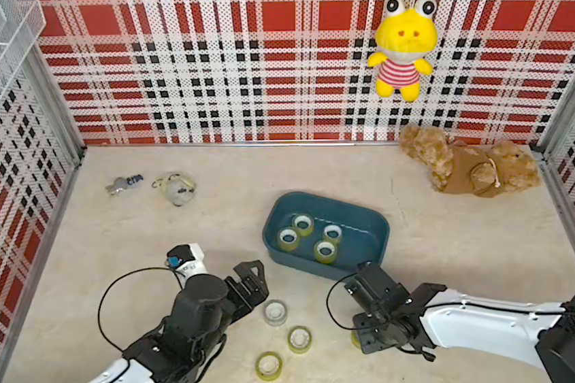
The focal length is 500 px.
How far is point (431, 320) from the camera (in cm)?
63.1
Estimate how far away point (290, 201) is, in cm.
105.6
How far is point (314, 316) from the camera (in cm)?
95.8
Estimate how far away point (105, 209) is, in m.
1.135
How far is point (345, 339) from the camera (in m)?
0.925
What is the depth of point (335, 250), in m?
1.032
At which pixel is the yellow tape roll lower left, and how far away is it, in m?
(268, 367), 0.890 m
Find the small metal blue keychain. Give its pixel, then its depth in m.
(120, 185), 1.132 m
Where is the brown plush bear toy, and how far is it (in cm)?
(501, 170), 107.9 cm
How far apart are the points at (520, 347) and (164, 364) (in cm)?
41.2
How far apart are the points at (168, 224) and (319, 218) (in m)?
0.333
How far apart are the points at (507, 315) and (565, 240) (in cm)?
62.3
